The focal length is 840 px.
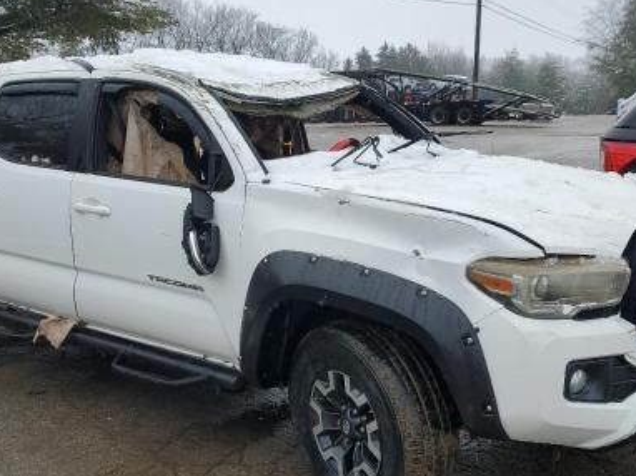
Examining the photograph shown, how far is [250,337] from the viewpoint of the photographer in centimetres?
337

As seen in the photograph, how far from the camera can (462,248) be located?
9.26 feet

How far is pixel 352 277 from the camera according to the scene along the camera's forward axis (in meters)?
3.03

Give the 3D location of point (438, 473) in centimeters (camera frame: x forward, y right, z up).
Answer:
(300, 44, -86)

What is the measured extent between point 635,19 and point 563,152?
5043 centimetres

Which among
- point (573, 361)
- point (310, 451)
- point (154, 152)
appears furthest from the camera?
point (154, 152)

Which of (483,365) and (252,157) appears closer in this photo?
(483,365)

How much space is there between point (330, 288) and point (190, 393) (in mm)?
1942

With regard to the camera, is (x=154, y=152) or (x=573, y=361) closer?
(x=573, y=361)

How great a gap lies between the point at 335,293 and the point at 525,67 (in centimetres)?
7246

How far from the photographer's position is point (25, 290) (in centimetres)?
434

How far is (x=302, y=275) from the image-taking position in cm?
315

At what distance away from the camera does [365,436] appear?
3160mm

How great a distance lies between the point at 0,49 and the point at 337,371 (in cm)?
1759

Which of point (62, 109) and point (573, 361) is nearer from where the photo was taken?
point (573, 361)

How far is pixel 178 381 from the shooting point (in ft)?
12.1

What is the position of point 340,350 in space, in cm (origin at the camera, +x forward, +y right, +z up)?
(312, 8, -42)

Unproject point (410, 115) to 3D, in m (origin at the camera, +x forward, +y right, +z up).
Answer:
(4.83, 0.52, 0.69)

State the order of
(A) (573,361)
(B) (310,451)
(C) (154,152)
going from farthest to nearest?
(C) (154,152) → (B) (310,451) → (A) (573,361)

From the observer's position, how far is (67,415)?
435 cm

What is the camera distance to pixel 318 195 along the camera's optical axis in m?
3.21

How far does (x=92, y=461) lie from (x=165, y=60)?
6.35ft

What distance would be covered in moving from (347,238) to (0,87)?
256 cm
